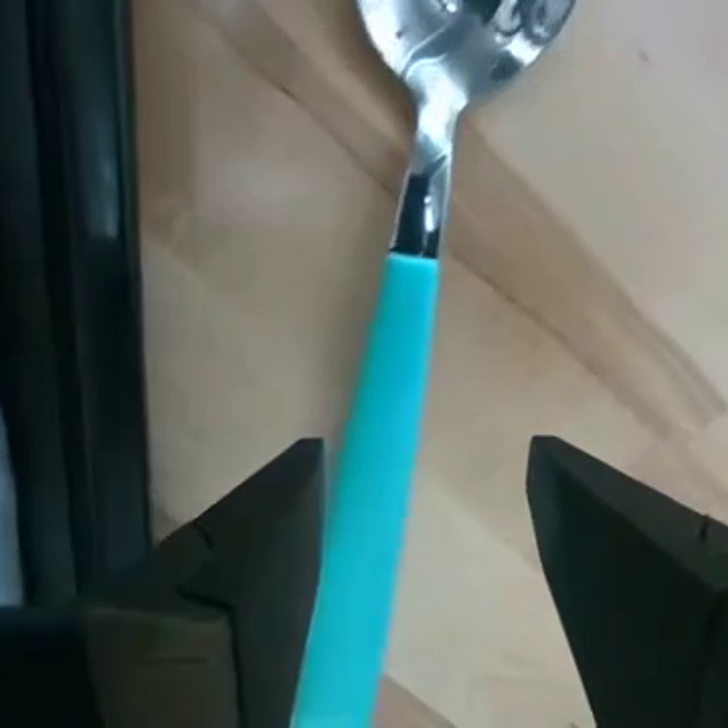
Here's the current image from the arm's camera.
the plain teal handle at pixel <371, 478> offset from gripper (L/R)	Left by 1.3 cm
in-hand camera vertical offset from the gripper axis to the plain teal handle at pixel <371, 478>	Down by 1.0 cm
